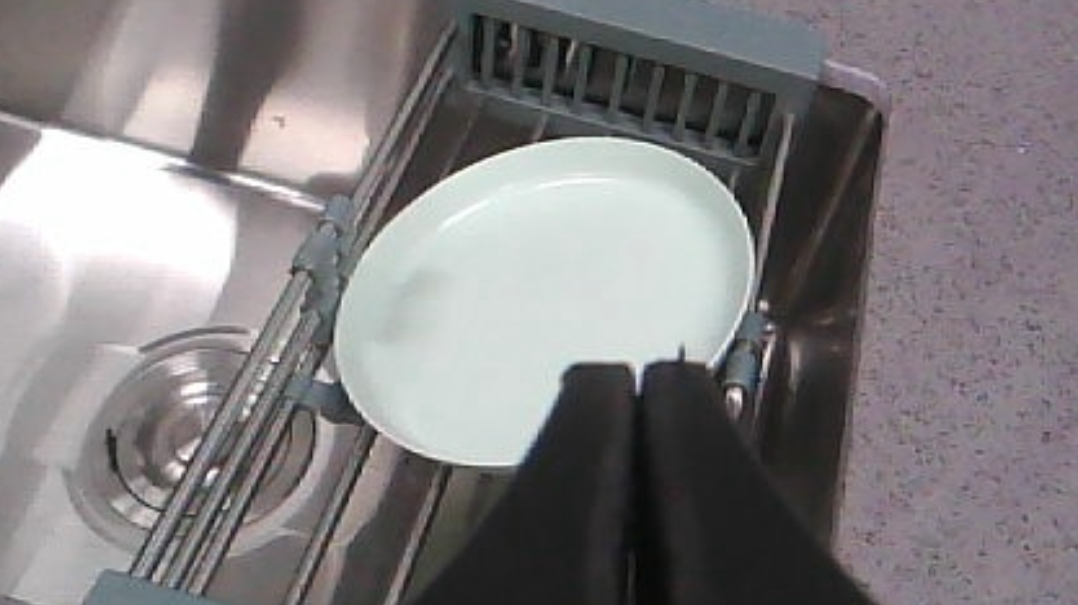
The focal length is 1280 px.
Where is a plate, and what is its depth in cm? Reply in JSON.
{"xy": [554, 254], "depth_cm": 58.3}
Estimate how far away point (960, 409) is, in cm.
49.2
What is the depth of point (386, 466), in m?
0.546
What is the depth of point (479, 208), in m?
0.605
